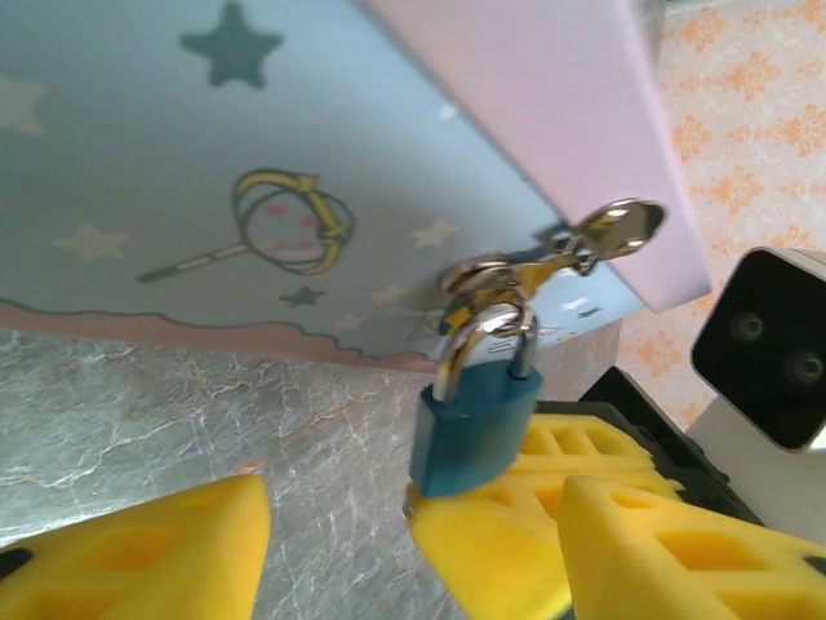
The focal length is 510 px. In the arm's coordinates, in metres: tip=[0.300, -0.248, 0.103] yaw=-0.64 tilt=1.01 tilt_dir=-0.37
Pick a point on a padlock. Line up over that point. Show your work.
Padlock: pixel (474, 412)
Where the gripper would land: (145, 397)
Offset right in the image: about 0.011 m
Offset up in the image: about 0.014 m, after correcting for the viewing angle (in raw pixels, the point is below the landing spot)
Image right, in the arm's axes = (cos(yaw), sin(yaw)) = (cos(-0.64), sin(-0.64)) = (0.802, -0.597)
Image up, in the arm's axes = (-sin(yaw), cos(yaw)) = (0.597, 0.802)
Move = offset right * image right + offset up * image up = 0.011 * (0.802, -0.597) + 0.014 * (0.597, 0.802) = (0.017, 0.005) m
New position = tip + move = (0.300, -0.248) + (0.017, 0.005) = (0.317, -0.243) m
Length of the move = sqrt(0.017^2 + 0.005^2) = 0.018 m
Lined up before moving (within 0.02 m)? 0.018 < 0.02, so yes
